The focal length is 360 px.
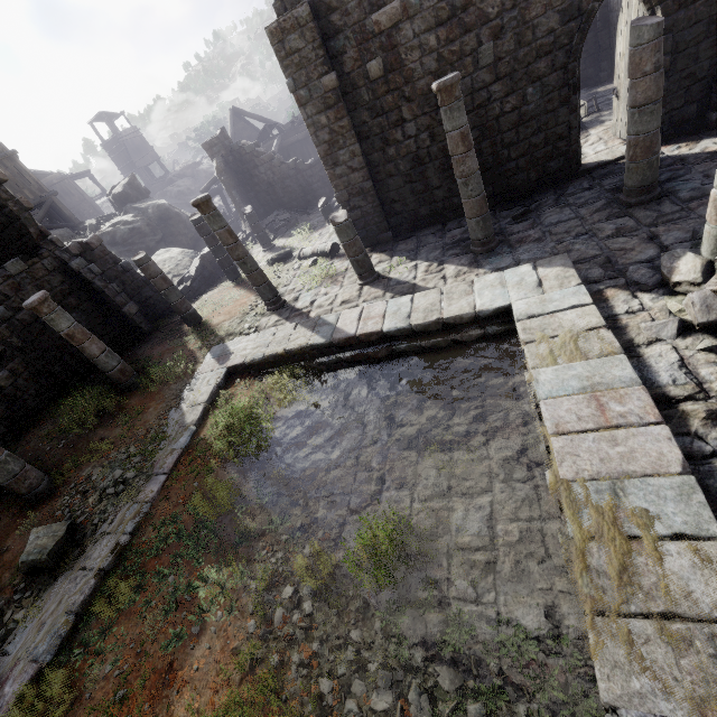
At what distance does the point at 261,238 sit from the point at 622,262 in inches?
629

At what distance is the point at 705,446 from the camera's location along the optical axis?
162 inches

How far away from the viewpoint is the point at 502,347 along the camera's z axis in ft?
23.1

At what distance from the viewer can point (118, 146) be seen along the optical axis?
4250cm

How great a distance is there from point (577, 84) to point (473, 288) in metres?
6.63

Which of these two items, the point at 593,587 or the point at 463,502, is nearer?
the point at 593,587

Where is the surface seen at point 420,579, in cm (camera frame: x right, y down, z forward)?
(79, 280, 454)

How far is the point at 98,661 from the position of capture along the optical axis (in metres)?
5.34

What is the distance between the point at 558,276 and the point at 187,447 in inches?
347

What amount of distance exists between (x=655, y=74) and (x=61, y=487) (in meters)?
15.1

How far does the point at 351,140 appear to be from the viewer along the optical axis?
35.1ft

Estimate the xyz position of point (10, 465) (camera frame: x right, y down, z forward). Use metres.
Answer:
(-7.52, 2.31, 7.75)

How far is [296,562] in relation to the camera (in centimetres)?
530

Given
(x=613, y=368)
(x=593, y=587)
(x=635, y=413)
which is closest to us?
(x=593, y=587)

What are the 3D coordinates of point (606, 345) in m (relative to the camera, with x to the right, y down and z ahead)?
(3.69, -0.19, 5.33)

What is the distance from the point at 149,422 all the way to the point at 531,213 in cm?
1190

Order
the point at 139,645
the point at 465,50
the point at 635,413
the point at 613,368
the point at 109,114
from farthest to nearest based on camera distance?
the point at 109,114, the point at 465,50, the point at 139,645, the point at 613,368, the point at 635,413

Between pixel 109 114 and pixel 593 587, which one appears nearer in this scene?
pixel 593 587

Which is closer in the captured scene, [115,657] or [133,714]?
[133,714]

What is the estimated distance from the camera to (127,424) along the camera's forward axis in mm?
9664

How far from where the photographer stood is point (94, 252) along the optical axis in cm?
1309

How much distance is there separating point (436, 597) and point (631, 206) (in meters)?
9.16

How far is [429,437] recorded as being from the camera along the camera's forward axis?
20.2ft
